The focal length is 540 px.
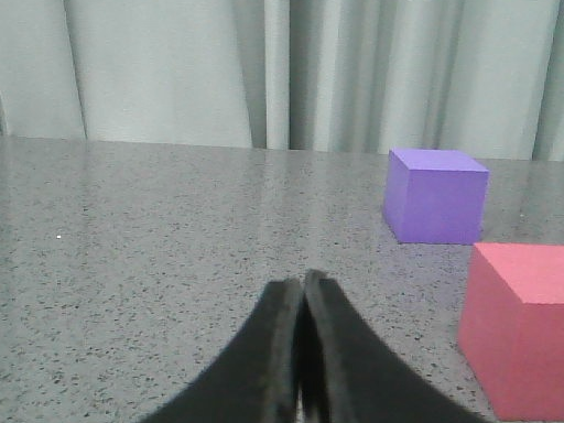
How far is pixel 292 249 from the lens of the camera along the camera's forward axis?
39.2 cm

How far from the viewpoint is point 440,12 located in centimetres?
63.0

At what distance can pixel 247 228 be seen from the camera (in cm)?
42.6

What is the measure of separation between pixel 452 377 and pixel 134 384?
0.150 metres

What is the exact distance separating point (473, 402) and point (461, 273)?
13.2 cm

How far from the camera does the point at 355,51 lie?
0.649 m

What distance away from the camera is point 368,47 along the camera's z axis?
662mm

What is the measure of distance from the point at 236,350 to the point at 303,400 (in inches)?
1.08

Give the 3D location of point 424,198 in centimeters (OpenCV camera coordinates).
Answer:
(10.6, -0.9, 39.9)

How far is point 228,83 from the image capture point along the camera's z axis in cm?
63.3

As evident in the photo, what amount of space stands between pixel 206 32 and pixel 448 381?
0.480 meters

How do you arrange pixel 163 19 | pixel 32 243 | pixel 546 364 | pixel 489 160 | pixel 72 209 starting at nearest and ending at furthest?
pixel 546 364 < pixel 32 243 < pixel 72 209 < pixel 163 19 < pixel 489 160

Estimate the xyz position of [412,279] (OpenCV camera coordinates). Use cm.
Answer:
(8.6, 4.5, 35.7)

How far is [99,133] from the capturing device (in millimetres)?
657

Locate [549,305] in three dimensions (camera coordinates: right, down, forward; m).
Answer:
(0.108, 0.038, 0.219)

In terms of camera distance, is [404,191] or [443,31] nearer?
[404,191]

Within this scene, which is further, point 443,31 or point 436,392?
point 443,31

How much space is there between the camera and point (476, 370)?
0.871 feet

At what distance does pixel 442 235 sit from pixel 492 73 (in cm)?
32.7

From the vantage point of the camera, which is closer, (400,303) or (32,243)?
(400,303)

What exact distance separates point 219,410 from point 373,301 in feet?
0.885

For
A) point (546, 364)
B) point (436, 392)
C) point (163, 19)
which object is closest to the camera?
point (436, 392)

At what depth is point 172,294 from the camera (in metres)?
0.326
